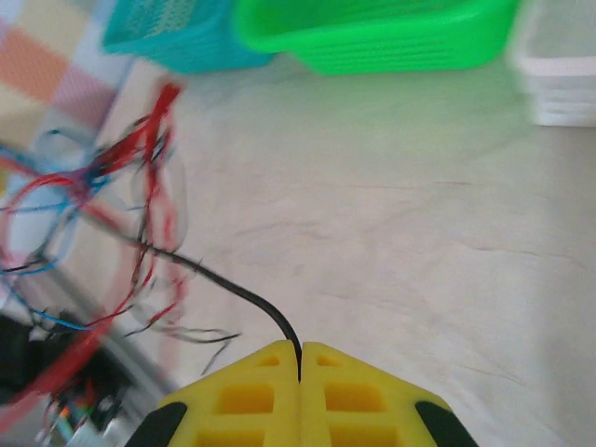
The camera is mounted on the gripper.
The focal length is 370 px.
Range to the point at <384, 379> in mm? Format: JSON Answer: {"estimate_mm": 71}
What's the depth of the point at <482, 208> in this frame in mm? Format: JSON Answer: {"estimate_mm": 268}
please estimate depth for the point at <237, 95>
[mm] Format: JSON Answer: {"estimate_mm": 467}
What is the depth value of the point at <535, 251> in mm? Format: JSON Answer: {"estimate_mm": 242}
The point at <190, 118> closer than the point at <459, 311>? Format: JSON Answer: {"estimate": false}
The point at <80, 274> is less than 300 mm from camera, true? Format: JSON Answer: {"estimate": false}
